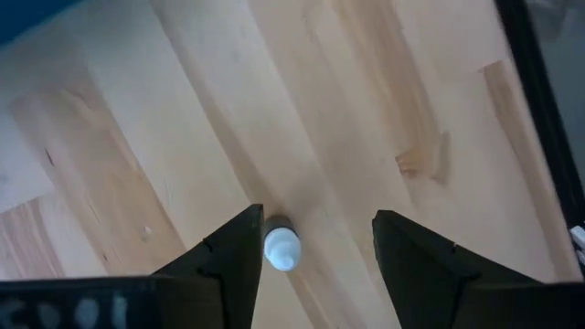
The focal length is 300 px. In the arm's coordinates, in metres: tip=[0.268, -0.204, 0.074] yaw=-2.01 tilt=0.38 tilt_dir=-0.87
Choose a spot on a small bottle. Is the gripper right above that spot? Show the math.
Small bottle: at (281, 238)
Going straight down, the gripper lands at: (294, 200)
Gap right in the picture ≈ -0.012 m
Gap up in the picture ≈ -0.014 m
Picture right, in the arm's axes = (cos(yaw), sin(yaw)) = (cos(-2.01), sin(-2.01)) = (-0.425, -0.905)
Picture up, in the arm's axes = (-sin(yaw), cos(yaw)) = (0.905, -0.425)
Move = gap right × picture right + gap up × picture up = -0.012 × (-0.425, -0.905) + (-0.014) × (0.905, -0.425) = (-0.008, 0.017) m
Target = tip + move = (0.268, -0.204) + (-0.008, 0.017) = (0.260, -0.187) m
Distance to move = √((-0.008)² + 0.017²) = 0.019 m
Lined up (within 0.02 m)? 0.019 < 0.02, so yes
